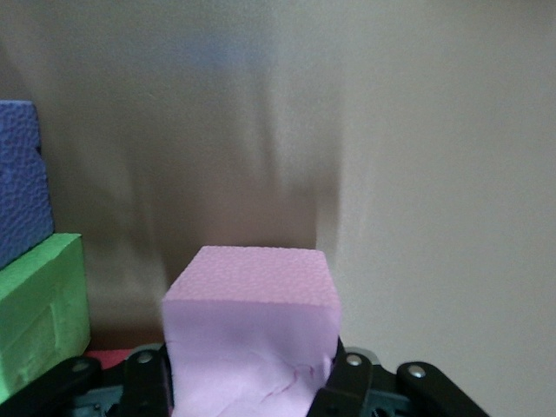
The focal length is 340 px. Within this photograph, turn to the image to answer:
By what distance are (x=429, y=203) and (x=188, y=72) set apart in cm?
13.2

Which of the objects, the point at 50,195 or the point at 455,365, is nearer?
the point at 50,195

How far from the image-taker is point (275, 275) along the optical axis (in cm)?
12.9

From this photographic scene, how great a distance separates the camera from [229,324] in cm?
11.1

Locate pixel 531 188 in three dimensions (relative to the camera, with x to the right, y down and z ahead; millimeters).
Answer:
(134, -12, 179)

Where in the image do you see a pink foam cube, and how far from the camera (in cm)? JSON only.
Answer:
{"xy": [252, 326], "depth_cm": 11.1}

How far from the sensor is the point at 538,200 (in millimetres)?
182

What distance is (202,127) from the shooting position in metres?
0.148

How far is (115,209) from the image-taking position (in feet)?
0.505

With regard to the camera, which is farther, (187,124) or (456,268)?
(456,268)

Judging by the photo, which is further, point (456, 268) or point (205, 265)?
point (456, 268)

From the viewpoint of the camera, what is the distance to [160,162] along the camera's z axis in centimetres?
15.0

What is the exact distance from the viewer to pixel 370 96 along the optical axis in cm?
15.3

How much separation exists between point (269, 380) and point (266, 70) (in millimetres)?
122

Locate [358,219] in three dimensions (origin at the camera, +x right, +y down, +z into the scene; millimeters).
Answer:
(39, 4, 171)

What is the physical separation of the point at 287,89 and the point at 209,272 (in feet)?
0.278

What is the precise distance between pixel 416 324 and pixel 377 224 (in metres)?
0.071

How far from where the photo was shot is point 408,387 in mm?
102
